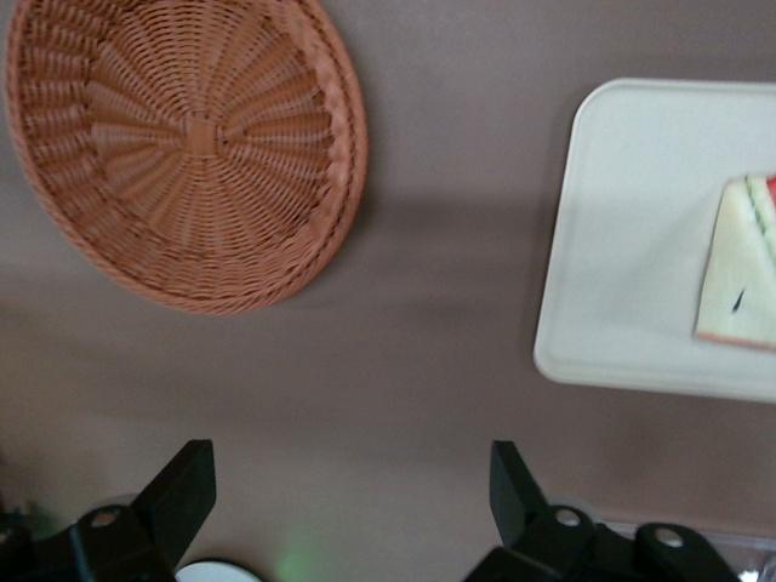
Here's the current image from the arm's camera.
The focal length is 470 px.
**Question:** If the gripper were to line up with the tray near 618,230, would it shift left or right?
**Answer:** To reach the tray near 618,230, the hand has to go right.

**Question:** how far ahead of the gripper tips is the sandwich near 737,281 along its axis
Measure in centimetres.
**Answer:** Depth-wise, along the approach, the sandwich near 737,281 lies in front of the fingers by 24.5 centimetres.

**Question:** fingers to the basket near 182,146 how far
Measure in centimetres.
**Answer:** From the fingertips, the distance to the basket near 182,146 comes to 35.0 centimetres.

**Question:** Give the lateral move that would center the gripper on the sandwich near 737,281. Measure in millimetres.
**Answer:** With respect to the gripper tips, the lateral displacement of the sandwich near 737,281 is 312 millimetres right.

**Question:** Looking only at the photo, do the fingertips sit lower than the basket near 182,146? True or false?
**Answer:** True.

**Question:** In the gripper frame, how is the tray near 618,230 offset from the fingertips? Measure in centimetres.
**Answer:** Using the gripper's own axes, the move from the fingertips to the tray near 618,230 is 21.0 centimetres right, 6.8 centimetres up and 25.4 centimetres forward.

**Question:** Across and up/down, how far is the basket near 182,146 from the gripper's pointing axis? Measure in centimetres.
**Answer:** The alignment correction needed for the basket near 182,146 in the tool frame is 16.8 centimetres left and 14.1 centimetres up.

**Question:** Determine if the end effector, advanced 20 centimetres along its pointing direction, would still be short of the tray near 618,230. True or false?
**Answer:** True.

